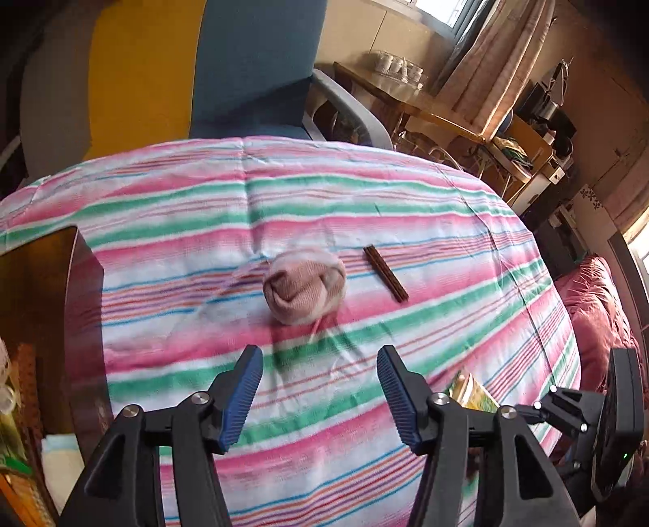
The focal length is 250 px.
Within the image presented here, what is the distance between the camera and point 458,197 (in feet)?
1.181

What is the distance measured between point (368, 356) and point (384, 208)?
0.178 m

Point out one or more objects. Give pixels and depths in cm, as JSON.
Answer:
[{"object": "brown comb", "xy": [385, 273], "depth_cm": 22.6}, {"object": "rolled sock", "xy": [304, 286], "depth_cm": 15.8}, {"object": "wooden table", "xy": [406, 101], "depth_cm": 56.8}]

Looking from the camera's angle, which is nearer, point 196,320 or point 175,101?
point 196,320

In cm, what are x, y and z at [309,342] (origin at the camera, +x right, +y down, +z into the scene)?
(-0.7, 4.3, 17.7)

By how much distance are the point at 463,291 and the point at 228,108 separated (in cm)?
78.8

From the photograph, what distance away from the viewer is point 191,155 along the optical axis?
0.789 ft

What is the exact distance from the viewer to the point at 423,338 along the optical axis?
20.5 cm

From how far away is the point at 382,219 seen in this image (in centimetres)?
26.8

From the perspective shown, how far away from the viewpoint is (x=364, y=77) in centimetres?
64.7

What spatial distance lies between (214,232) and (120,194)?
0.127 meters

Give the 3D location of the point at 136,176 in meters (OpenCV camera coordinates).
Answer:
(-0.203, -0.119, 0.203)

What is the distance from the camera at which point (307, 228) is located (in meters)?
0.230

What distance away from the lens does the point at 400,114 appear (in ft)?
1.966

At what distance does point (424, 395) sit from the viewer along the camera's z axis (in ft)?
0.247

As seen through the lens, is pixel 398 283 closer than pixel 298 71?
Yes

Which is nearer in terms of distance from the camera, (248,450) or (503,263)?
(248,450)

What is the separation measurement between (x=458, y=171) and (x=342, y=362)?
481 millimetres
